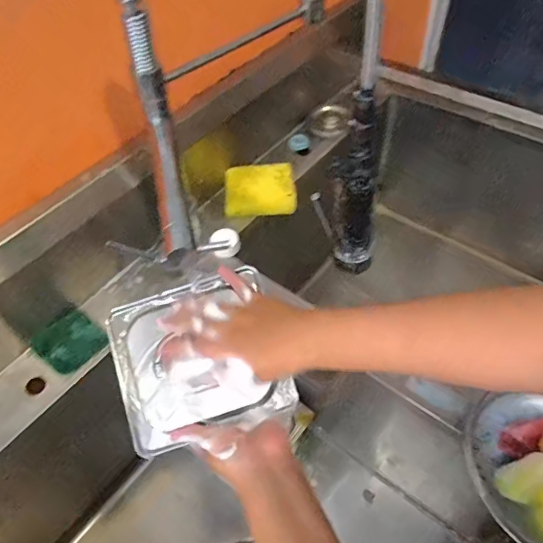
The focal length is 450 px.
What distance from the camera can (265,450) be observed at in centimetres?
40.5

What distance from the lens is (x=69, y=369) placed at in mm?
583

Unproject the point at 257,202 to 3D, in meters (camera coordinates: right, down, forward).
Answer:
(-0.022, -0.106, 0.705)

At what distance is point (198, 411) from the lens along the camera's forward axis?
47.2cm

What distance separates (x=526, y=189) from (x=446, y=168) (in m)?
0.155

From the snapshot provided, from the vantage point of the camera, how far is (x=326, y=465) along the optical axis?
0.743 meters

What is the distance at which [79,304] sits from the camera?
0.607 meters

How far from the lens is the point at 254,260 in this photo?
110.8 centimetres

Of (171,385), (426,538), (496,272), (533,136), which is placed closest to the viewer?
(171,385)

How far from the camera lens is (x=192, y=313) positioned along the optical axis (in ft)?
1.570

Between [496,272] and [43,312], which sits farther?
[496,272]

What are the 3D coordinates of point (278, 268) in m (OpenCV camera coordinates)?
(0.016, -0.009, 1.123)

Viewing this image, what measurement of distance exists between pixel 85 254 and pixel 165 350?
0.721 ft

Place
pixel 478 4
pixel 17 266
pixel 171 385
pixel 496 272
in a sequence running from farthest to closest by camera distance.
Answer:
pixel 478 4 → pixel 496 272 → pixel 17 266 → pixel 171 385

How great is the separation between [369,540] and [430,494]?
118 millimetres

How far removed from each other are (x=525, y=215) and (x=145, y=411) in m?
0.789

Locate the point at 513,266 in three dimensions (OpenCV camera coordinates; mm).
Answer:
(515, -10, 963)

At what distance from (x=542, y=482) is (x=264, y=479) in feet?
0.814

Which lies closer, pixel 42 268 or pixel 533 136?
pixel 42 268

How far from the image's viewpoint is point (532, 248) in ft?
2.995

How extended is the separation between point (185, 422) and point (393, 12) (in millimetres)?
1264

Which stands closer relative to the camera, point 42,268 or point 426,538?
point 42,268

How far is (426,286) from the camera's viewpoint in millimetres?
1089
